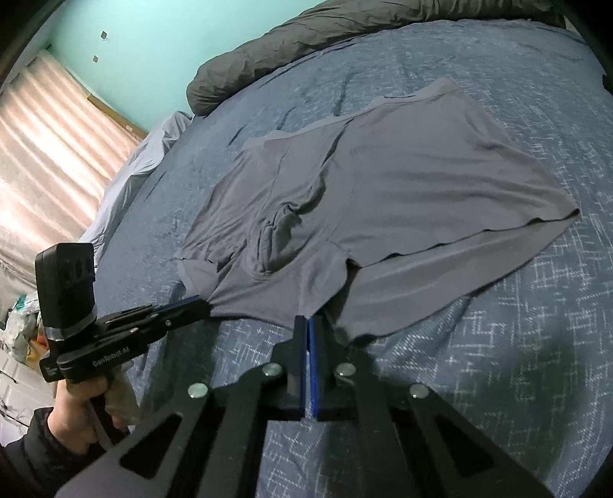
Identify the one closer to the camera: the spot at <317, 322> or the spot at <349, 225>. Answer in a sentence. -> Checking the spot at <317, 322> against the spot at <349, 225>, the one with less depth is the spot at <317, 322>.
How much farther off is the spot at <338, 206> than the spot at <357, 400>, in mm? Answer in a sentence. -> Taking the spot at <357, 400> as the reference, the spot at <338, 206> is farther away by 125 mm.
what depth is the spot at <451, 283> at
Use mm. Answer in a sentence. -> From the viewpoint of this photo, the spot at <451, 283> is 112 mm away.
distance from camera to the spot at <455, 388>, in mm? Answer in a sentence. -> Measured from the camera, the spot at <455, 388> is 87 mm away.
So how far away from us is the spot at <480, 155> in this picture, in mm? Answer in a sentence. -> Seen from the camera, the spot at <480, 155> lies at a depth of 135 mm.
